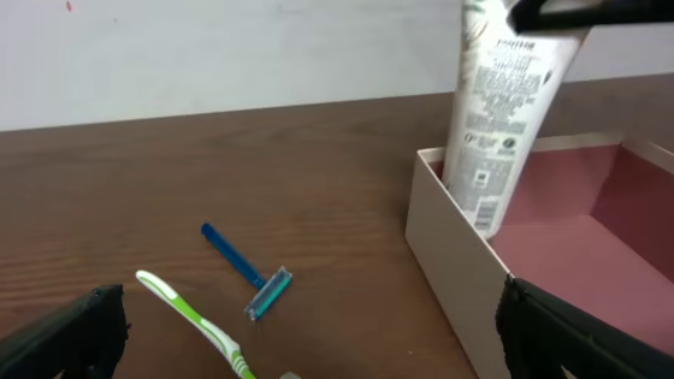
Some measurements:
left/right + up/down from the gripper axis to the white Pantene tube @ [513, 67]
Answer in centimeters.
right 12.5 cm, up 2.1 cm

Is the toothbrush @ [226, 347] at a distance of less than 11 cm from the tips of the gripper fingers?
no

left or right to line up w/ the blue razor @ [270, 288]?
left

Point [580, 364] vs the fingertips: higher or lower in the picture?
lower

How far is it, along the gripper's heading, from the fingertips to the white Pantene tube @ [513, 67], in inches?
about 6.5 in

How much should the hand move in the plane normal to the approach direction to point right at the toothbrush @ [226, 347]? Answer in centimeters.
left 5.1 cm, down 15.1 cm

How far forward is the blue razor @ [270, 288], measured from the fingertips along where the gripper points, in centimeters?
about 15.8 cm

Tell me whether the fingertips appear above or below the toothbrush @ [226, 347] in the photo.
above

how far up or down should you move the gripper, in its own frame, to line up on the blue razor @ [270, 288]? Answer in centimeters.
down 14.8 cm

